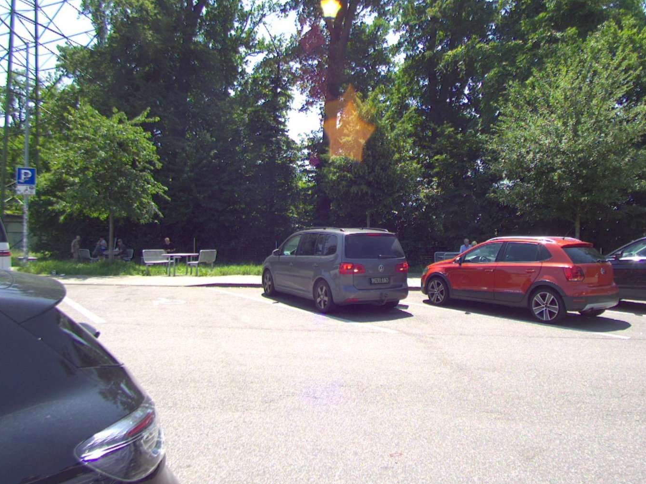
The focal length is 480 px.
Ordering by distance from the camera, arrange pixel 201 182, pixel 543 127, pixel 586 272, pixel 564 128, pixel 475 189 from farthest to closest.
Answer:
pixel 201 182
pixel 475 189
pixel 543 127
pixel 564 128
pixel 586 272

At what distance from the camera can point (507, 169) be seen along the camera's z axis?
62.1ft

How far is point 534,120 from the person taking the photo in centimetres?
1764

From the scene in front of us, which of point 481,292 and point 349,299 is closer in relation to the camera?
point 349,299

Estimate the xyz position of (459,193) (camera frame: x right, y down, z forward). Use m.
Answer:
(6.98, -2.40, 24.50)

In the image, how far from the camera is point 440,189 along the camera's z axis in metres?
26.2

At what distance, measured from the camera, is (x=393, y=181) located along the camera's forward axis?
18.2m

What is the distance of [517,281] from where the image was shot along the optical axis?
349 inches

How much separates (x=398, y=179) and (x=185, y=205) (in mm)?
13974

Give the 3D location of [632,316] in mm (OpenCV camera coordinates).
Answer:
(5800, 1332, 9072)

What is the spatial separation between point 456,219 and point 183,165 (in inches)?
609

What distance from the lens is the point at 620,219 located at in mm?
21192

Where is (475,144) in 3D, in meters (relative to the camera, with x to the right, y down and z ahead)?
(8.04, -5.00, 25.25)

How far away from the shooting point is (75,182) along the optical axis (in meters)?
17.9

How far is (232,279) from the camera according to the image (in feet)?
46.4

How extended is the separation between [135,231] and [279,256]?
837 inches

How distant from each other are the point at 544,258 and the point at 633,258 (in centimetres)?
266

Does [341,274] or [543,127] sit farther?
[543,127]

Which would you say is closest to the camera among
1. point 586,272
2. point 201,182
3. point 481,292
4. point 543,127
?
point 586,272

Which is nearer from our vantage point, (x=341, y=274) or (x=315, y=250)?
(x=341, y=274)

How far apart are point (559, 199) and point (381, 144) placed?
677 cm

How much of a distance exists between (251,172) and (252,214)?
292cm

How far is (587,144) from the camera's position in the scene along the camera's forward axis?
53.5ft
